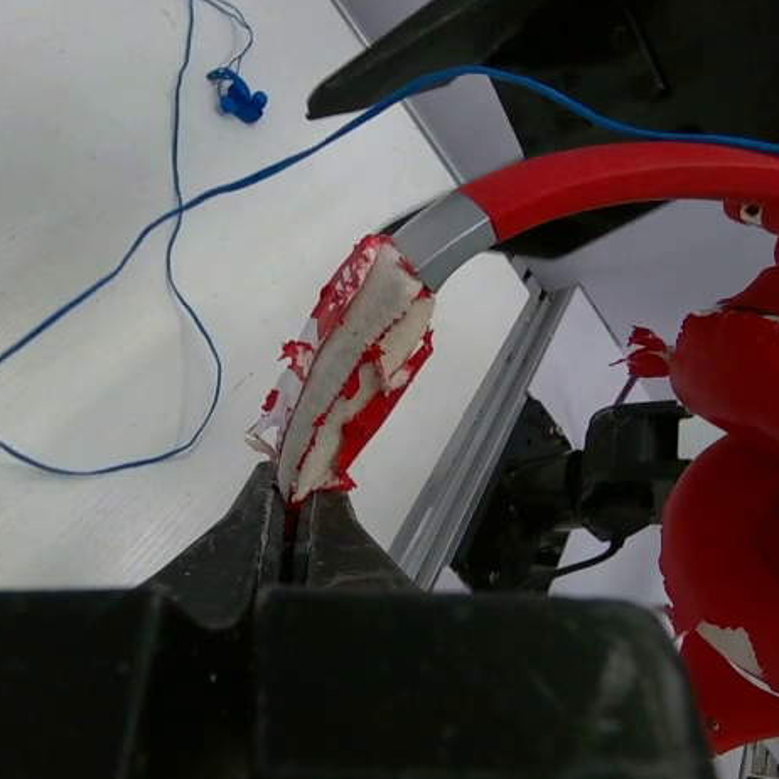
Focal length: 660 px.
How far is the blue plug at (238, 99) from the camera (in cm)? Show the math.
Real size: about 4.6 cm
Edges: (206, 75), (260, 115)
Apparent size = sqrt((260 - 206)^2 + (115 - 75)^2) = 67 px
Distance = focal length * real size / apparent size = 660 * 4.6 / 67 = 45.3 cm
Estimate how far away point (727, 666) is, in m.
0.169
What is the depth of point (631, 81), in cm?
16.8
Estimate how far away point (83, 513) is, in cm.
33.4
